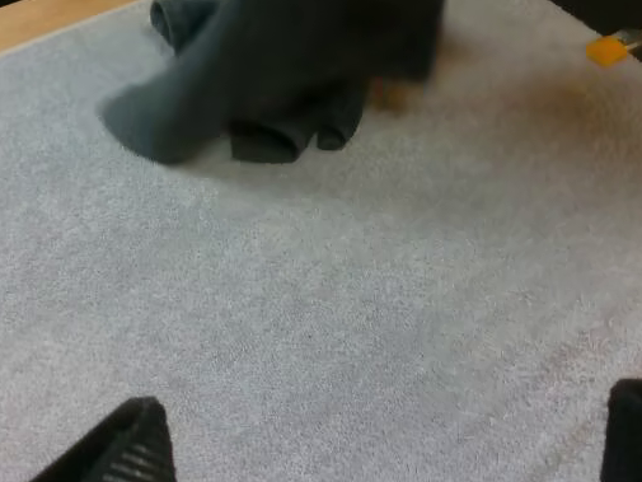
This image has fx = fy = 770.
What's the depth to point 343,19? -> Around 472 mm.
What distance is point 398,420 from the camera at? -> The depth is 445 mm.
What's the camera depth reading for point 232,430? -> Roughly 433 mm.
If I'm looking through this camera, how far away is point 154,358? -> Point 154,358 sits about 458 mm away.
